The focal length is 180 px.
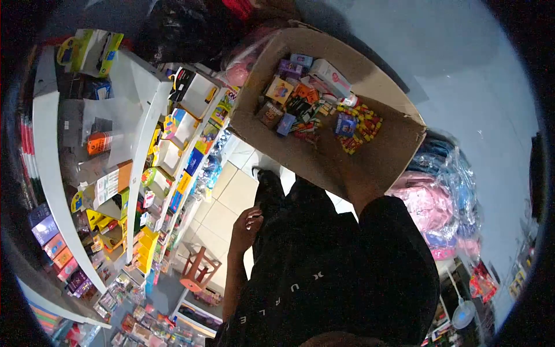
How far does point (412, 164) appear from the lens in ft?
1.80

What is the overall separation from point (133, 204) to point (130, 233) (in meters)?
0.18

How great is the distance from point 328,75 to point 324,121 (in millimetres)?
222

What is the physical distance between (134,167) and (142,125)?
0.12m

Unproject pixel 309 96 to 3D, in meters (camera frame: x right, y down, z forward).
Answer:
(0.144, -0.302, 0.617)

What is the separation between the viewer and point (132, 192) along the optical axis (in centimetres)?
39.0

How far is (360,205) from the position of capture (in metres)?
0.41

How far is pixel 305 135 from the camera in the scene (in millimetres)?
701

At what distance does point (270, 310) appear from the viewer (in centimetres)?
46.1

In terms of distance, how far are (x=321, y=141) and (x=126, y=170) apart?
68.8 cm

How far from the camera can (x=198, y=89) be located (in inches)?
20.55

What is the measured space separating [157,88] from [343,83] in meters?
0.57

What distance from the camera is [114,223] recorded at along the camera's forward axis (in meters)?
0.46

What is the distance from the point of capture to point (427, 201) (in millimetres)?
494

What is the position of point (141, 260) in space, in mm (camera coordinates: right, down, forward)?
(-1055, 683, 1035)

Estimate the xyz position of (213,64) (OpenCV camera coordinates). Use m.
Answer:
(-0.282, -0.546, 0.708)

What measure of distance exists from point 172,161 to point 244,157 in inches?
29.12

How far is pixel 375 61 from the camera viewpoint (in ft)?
1.31
